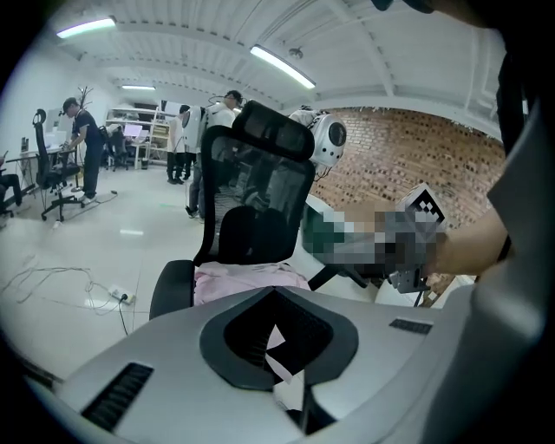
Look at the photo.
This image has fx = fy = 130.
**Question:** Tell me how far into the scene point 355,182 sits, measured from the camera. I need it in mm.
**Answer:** Point 355,182 sits about 1792 mm away.

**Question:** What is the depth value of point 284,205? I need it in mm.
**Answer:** Close to 598 mm.

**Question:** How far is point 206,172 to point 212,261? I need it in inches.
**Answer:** Looks like 13.5 in.

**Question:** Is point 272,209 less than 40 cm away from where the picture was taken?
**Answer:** no

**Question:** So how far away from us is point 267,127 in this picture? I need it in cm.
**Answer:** Around 44.5 cm.

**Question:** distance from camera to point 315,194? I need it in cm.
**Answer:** Somewhere near 243.7 cm.

